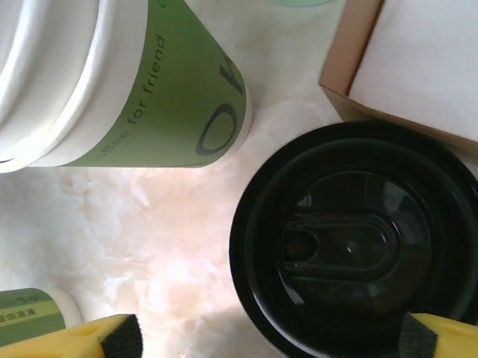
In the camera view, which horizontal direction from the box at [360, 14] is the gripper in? Left
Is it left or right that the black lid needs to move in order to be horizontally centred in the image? Left
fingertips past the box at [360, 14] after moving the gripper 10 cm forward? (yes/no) Yes
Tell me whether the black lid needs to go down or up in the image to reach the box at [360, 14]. Up
